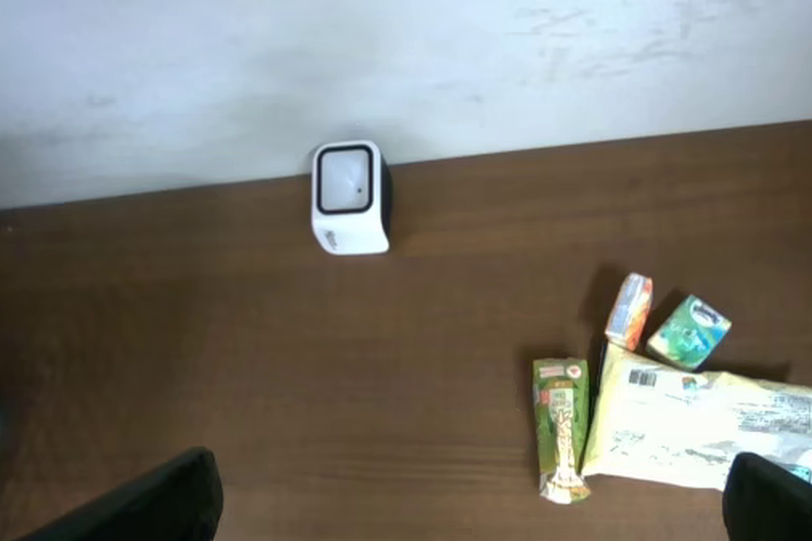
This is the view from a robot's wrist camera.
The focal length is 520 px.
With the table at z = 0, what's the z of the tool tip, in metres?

0.473 meters

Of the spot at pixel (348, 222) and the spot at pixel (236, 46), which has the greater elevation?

the spot at pixel (236, 46)

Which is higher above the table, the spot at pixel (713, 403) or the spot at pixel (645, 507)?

the spot at pixel (713, 403)

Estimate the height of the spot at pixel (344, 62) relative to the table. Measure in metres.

0.181 meters

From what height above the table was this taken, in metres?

0.573 meters

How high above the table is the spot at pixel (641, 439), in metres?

0.048 meters

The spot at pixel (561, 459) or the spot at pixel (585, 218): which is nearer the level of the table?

the spot at pixel (585, 218)

